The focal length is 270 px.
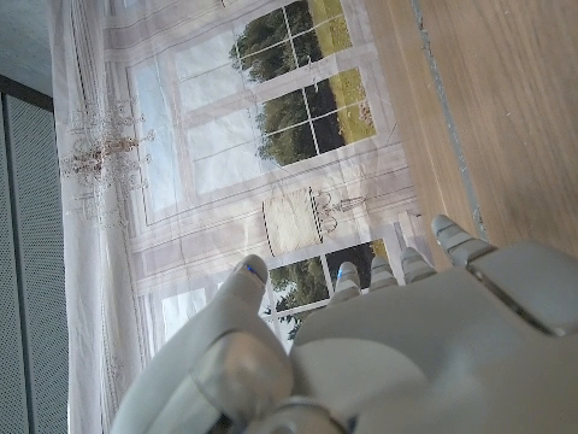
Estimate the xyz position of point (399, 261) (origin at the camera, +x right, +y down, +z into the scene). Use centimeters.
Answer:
(21.5, 7.8, 49.5)

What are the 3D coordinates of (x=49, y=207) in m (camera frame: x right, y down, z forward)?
(-1.082, -0.035, 1.381)

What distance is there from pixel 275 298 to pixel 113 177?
48.7 cm

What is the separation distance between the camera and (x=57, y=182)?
56.85 inches

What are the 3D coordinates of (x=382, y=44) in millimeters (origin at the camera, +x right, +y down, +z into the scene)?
(175, -295, 487)

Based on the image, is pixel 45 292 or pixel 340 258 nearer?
pixel 340 258

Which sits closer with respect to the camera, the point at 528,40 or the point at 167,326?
the point at 528,40

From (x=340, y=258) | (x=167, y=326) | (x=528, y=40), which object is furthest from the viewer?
(x=167, y=326)

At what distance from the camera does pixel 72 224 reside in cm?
73.4

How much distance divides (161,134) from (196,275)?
0.33 metres

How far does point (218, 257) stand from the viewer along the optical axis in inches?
23.49

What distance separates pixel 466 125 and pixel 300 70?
0.46 m

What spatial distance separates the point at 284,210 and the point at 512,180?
0.43 metres

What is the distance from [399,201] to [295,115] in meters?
0.28

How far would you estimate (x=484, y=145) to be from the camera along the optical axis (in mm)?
201

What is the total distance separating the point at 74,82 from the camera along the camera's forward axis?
0.79 m

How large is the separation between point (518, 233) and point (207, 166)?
590mm

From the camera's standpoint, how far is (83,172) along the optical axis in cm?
75.3

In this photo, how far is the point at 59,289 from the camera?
1.31m

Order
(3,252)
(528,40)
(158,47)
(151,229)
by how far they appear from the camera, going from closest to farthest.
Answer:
(528,40) → (151,229) → (158,47) → (3,252)

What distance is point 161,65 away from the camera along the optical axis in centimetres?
72.3

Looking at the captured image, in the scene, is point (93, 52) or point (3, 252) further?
point (3, 252)

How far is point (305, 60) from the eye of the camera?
603 mm
